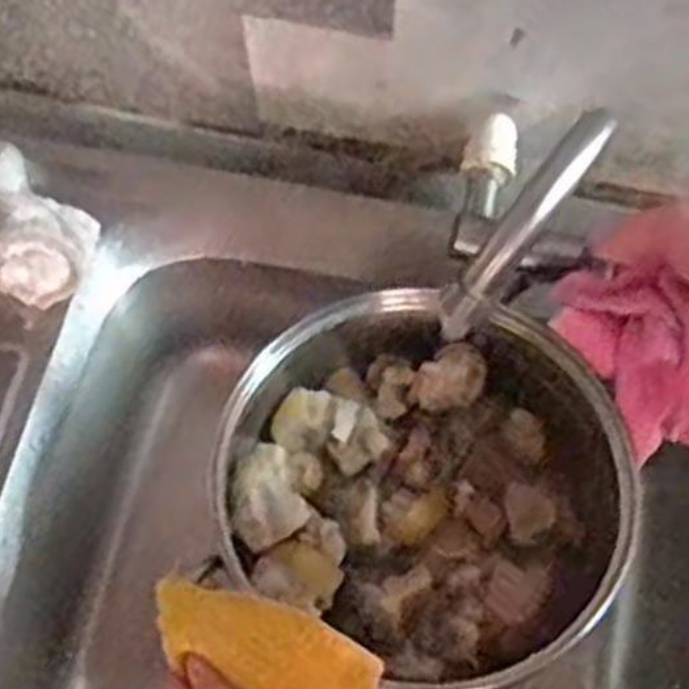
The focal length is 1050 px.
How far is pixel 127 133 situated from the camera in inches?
30.97

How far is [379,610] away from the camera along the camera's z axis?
2.021 ft

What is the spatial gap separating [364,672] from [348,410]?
189 mm

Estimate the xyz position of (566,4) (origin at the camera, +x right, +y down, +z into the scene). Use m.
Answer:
(0.117, -0.180, 0.570)

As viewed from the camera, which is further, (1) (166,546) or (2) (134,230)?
(1) (166,546)

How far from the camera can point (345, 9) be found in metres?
0.608

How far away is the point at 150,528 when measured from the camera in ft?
2.716

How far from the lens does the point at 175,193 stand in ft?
2.418

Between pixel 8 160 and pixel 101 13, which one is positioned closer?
pixel 101 13

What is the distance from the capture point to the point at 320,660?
1.607 ft

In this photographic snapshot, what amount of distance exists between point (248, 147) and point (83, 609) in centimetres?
36.9

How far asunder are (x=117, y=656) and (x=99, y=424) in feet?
0.592

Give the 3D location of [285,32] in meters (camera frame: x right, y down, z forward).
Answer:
(-0.036, -0.189, 0.642)

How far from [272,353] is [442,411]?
0.127m

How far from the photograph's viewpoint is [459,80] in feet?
2.117

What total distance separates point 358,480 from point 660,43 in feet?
0.986

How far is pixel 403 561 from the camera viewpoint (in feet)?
2.060

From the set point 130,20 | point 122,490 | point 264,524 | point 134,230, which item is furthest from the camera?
point 122,490

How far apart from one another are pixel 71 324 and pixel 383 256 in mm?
221

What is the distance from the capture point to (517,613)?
0.615m

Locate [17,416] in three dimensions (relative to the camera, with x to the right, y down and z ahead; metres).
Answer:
(-0.217, 0.048, 0.685)

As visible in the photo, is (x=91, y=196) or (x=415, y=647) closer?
(x=415, y=647)

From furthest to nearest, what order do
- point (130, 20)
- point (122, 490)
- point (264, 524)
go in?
point (122, 490), point (130, 20), point (264, 524)
